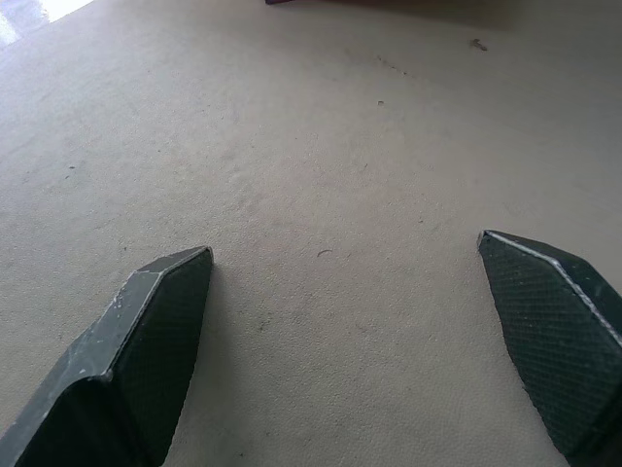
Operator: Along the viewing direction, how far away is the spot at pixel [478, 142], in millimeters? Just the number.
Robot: 124
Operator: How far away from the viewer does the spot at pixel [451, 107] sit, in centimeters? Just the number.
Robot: 13.4
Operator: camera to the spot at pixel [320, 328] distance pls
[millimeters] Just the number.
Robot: 92
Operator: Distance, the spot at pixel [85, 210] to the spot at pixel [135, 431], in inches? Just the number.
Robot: 3.1
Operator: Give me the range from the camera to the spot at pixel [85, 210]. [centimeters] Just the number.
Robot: 11.5
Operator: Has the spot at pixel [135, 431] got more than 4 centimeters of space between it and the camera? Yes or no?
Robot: Yes
